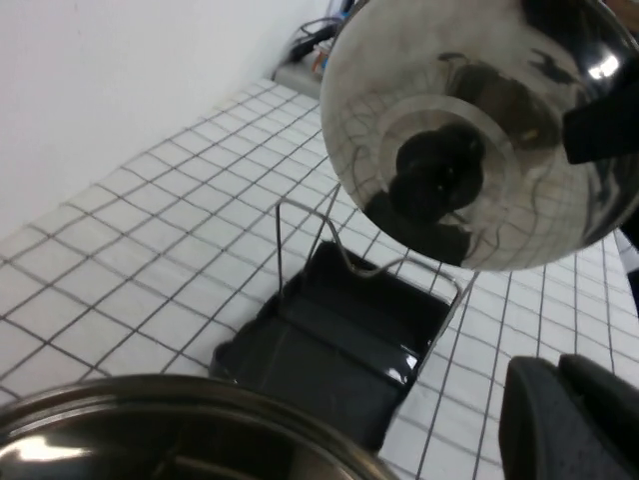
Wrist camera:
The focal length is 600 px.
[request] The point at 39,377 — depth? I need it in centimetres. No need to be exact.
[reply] 43
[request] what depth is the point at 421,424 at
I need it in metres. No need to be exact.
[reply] 0.49
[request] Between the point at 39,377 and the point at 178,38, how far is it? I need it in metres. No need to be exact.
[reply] 0.38
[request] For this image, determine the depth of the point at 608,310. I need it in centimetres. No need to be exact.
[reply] 73
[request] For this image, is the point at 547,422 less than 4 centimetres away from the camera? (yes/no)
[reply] no
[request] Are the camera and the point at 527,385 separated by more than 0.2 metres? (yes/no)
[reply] no
